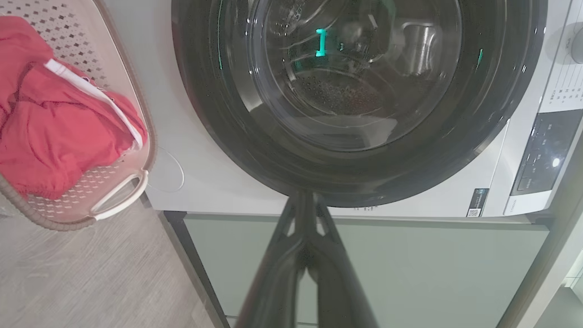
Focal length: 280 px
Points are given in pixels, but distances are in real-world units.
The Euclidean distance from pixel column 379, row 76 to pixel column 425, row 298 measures 569 mm.
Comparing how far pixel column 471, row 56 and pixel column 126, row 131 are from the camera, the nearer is pixel column 471, row 56.
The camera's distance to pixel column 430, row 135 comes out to 424 mm.
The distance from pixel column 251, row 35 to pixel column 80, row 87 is 253 mm.
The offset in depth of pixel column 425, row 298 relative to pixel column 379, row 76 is 215 mm.
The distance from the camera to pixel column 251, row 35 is 455 mm.
